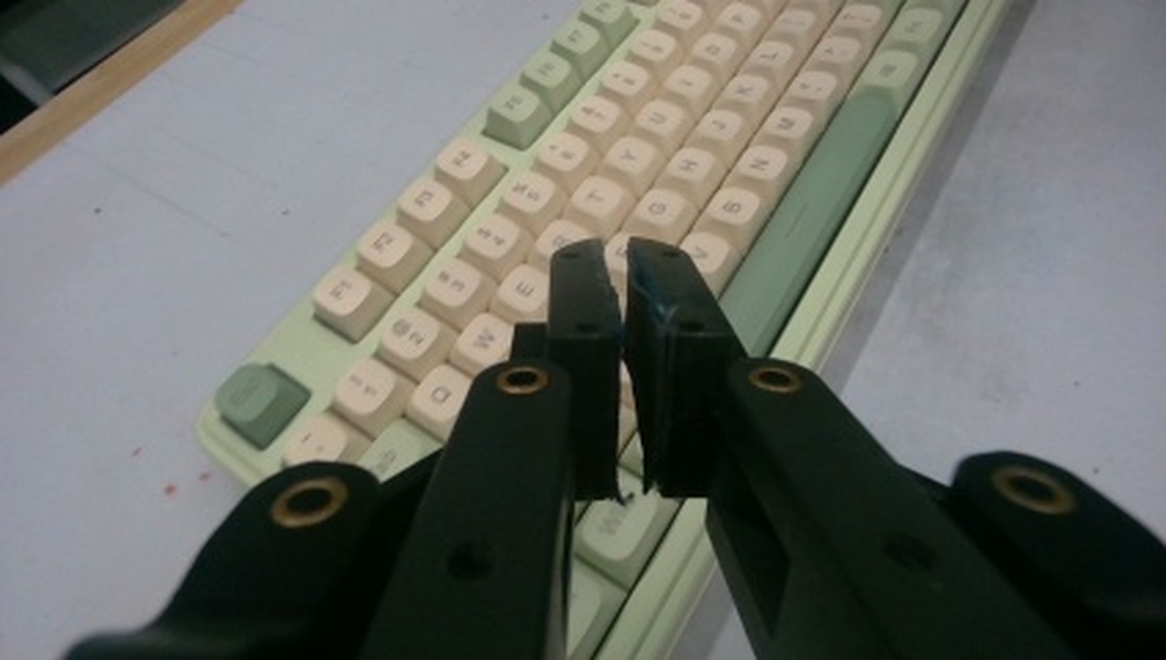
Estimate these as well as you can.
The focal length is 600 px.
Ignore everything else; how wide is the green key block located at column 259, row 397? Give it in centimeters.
I'd say 1.9 centimeters.
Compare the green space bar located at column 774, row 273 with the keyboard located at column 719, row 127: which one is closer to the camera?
The nearer one is the green space bar.
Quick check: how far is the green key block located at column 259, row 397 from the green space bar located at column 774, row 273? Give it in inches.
That's roughly 5.6 inches.
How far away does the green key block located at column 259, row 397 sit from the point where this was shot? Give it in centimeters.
Estimated at 15.9 centimeters.
